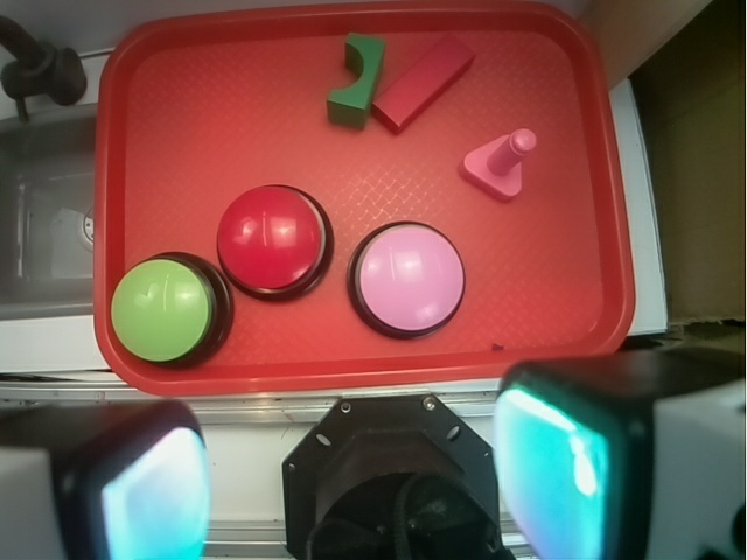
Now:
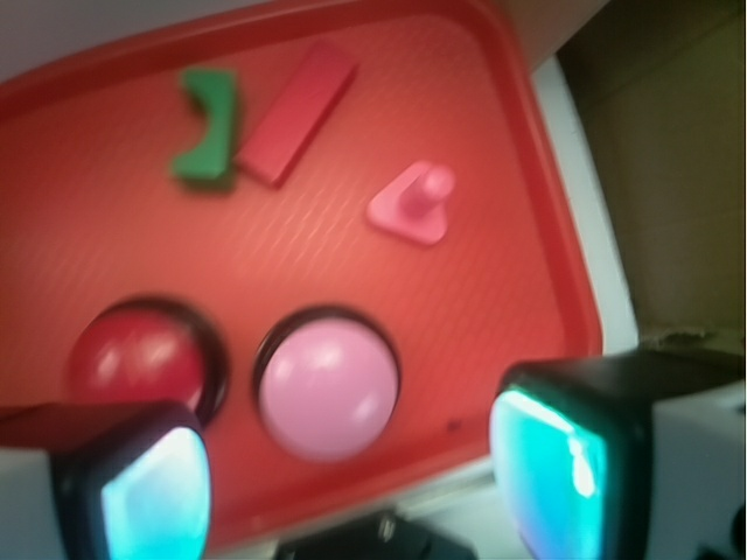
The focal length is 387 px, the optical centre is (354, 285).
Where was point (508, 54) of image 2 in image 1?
[592, 70]
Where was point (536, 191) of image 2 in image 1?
[598, 178]
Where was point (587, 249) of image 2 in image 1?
[634, 238]
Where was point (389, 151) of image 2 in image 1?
[486, 124]
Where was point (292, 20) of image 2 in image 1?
[432, 17]
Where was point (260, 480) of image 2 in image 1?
[333, 351]
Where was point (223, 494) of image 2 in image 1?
[301, 355]
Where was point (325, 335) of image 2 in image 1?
[415, 238]
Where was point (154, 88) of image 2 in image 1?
[321, 45]
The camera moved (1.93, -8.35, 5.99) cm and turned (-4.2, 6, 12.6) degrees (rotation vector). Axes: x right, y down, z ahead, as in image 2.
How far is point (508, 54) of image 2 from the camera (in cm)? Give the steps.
In image 1: (592, 70)
Lens distortion: too large to triangulate
Depth: about 23.6 cm
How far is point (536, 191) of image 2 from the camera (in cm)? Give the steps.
In image 1: (598, 178)
Lens distortion: too large to triangulate
Depth: about 24.4 cm
